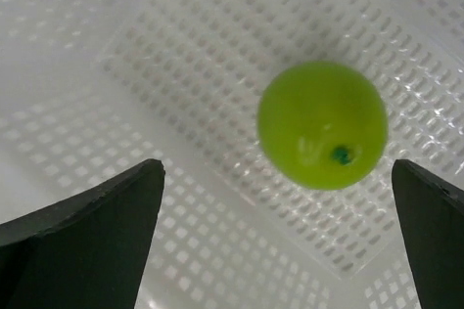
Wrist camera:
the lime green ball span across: 78 mm
